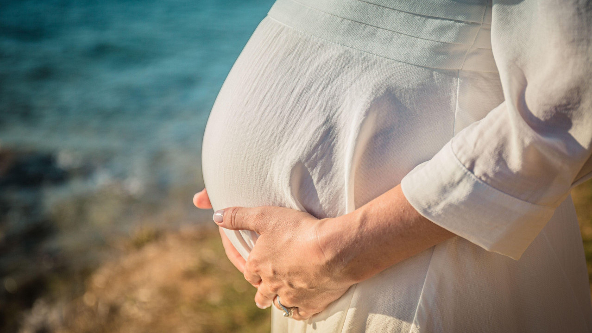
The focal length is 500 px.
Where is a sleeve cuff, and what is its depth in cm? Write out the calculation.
Pixel: (473, 206)
Opposite edges: (408, 174), (536, 236)
Span in the image = sqrt((536 - 408)^2 + (236 - 174)^2) = 142 px
Actual span: about 14.5 cm
Depth = focal length * actual span / span in the image = 500 * 14.5 / 142 = 51.1 cm
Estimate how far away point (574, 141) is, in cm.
47.8
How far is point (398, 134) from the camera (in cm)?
56.4
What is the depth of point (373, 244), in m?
0.547
